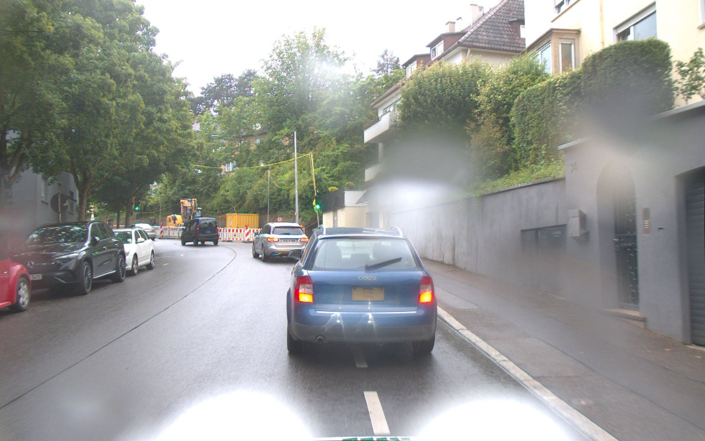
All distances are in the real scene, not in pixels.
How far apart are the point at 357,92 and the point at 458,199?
36.1 m

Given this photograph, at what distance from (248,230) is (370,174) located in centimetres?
1075

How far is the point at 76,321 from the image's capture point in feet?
30.8

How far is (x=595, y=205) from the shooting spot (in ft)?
31.0

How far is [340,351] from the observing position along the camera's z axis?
587 centimetres

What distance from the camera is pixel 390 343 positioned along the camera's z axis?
19.7ft

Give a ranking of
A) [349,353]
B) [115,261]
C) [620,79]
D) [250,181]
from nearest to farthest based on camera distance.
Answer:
[349,353]
[620,79]
[115,261]
[250,181]

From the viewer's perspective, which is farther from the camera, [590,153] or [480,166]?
[480,166]

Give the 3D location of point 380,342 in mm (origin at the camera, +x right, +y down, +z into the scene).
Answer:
(227, 1200, 5938)

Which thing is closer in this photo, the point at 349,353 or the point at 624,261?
the point at 349,353

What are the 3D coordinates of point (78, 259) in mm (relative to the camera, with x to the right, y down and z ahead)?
(-6205, 900, 13123)

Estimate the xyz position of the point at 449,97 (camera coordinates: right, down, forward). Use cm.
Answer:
(322, -402, 2099)

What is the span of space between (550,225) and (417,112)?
11034 mm

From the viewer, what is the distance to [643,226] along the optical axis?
8132 millimetres

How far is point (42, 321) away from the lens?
31.8 feet

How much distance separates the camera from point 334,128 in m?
52.6

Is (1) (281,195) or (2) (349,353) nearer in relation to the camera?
(2) (349,353)

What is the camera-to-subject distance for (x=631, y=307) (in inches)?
351

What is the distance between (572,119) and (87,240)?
12.1 m

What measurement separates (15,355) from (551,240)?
8900 mm

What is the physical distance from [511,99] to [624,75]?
699cm

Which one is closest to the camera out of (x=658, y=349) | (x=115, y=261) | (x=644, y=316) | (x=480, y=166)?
(x=658, y=349)

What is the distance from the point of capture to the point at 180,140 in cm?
3066
